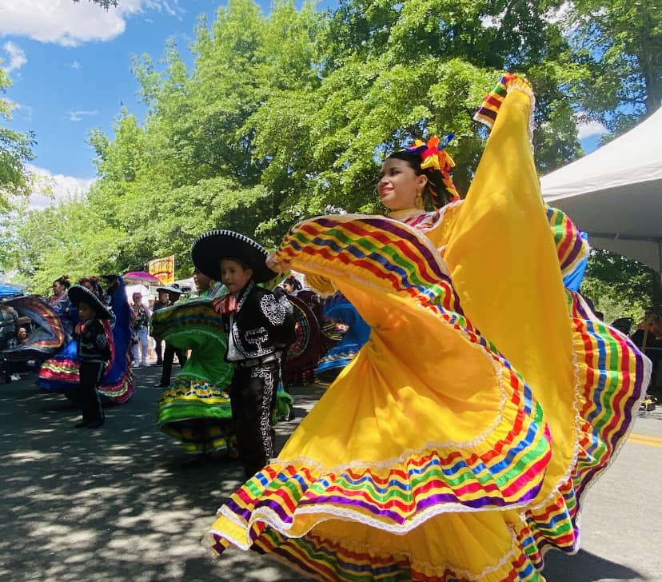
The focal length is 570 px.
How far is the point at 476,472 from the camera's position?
1814 mm

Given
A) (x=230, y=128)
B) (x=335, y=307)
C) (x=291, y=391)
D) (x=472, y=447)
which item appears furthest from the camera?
(x=230, y=128)

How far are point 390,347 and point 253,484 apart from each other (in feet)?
2.34

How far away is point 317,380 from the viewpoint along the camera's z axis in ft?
30.7

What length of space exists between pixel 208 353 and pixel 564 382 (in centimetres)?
329

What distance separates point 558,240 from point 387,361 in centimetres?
106

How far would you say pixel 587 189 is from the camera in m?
7.08

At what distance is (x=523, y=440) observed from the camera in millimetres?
1890

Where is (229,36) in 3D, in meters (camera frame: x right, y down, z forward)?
(-3.82, -9.54, 21.53)

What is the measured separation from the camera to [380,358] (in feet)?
7.25

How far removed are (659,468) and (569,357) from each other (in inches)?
121

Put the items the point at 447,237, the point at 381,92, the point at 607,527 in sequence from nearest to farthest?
the point at 447,237
the point at 607,527
the point at 381,92

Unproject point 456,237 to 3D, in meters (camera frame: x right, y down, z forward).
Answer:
(0.52, -0.23, 2.41)

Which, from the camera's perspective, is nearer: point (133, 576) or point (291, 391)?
point (133, 576)

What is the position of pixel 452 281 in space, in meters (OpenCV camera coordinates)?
(0.46, -0.03, 2.16)

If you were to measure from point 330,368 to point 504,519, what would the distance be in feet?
7.83

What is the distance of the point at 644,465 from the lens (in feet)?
15.7

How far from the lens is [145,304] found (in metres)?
19.4

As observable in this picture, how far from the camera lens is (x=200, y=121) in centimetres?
2058

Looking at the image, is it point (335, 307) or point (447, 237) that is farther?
point (335, 307)

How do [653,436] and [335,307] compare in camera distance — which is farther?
[653,436]

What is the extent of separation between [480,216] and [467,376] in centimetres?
69

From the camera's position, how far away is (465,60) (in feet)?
42.1
